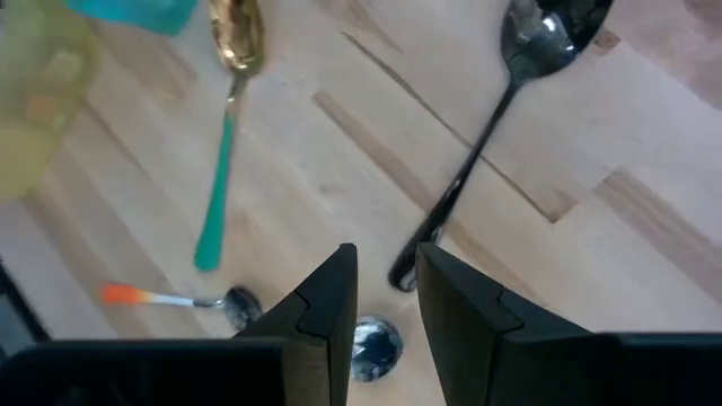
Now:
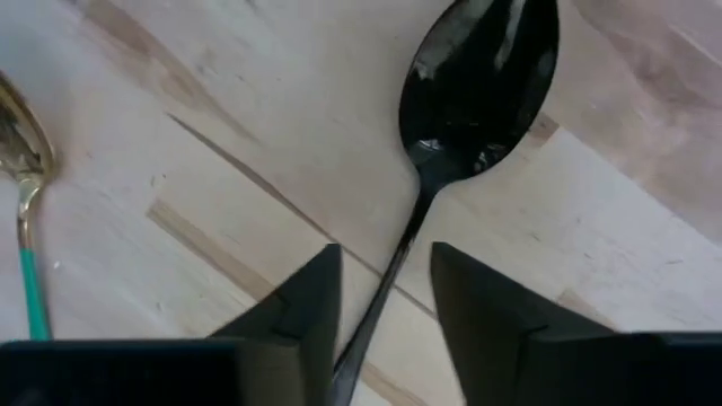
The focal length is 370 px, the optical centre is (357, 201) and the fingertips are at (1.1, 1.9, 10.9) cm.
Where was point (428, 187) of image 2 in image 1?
[514, 83]
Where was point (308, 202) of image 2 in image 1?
[428, 93]
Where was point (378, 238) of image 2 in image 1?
[474, 121]
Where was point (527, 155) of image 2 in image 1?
[593, 61]
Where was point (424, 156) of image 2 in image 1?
[515, 57]
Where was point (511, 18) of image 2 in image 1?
out of view
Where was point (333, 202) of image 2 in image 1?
[445, 93]
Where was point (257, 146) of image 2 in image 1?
[399, 52]
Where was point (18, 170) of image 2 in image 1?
[239, 62]
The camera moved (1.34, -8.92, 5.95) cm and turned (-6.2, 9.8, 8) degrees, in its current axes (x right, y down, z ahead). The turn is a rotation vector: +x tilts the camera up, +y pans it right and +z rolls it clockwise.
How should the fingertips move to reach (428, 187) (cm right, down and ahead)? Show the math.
In image 1: (514, 83)
Lens distortion: small
Without the rotation = (514, 83) rotated by (6.2, -9.8, -8) degrees = (429, 28)
Shift in y = 28 - 187 = -159 px
Pixels from centre = 28 - 201 = -173 px
Depth = (focal length * move down - pixels from centre * move ahead) / shift = (370 * (-8.92) - (-173) * 5.95) / (-159) = (-3300.4 - (-1029.35)) / (-159) = -2271.05 / (-159) = 14.3 cm
Right of the camera = (x - centre x) * depth / focal length = (428 - 357) * 14.3 / 370 = 2.7 cm
Down from the camera = (y - centre y) * depth / focal length = (187 - 201) * 14.3 / 370 = -0.5 cm
From the fingertips = (right, down, depth) - fingertips = (2.7, -0.5, 14.3) - (1.1, 1.9, 10.9) = (1.6, -2.4, 3.4) cm
If I closed now, would that point be between the fingertips? no
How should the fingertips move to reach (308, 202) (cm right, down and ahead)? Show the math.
In image 1: (428, 93)
Lens distortion: small
Without the rotation = (428, 93) rotated by (6.2, -9.8, -8) degrees = (347, 45)
Shift in y = 45 - 202 = -157 px
Pixels from centre = 45 - 201 = -156 px
Depth = (focal length * move down - pixels from centre * move ahead) / shift = (370 * (-8.92) - (-156) * 5.95) / (-157) = (-3300.4 - (-928.2)) / (-157) = -2372.2 / (-157) = 15.1 cm
Right of the camera = (x - centre x) * depth / focal length = (308 - 357) * 15.1 / 370 = -2.0 cm
Down from the camera = (y - centre y) * depth / focal length = (202 - 201) * 15.1 / 370 = 0.0 cm
From the fingertips = (right, down, depth) - fingertips = (-2.0, 0.0, 15.1) - (1.1, 1.9, 10.9) = (-3.1, -1.9, 4.2) cm
If I closed now, would that point be between the fingertips? no
